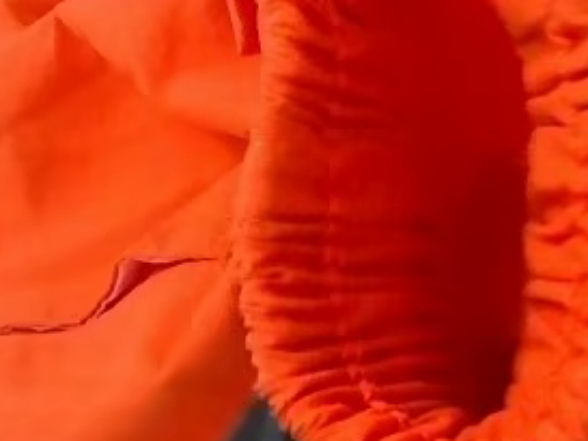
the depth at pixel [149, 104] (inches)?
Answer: 7 in
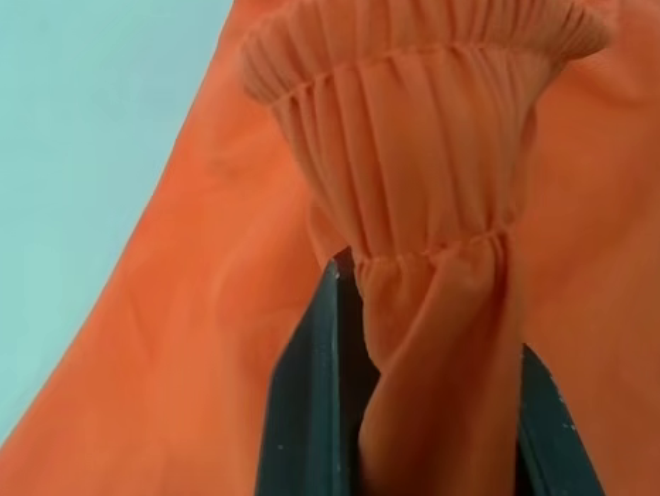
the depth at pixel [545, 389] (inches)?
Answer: 3 in
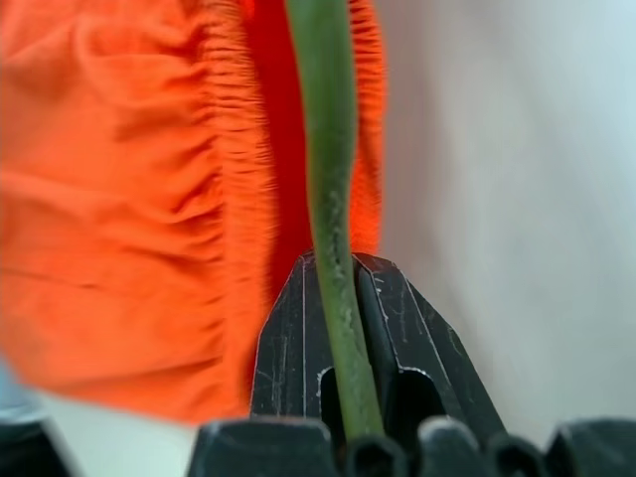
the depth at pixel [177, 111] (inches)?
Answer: 5 in
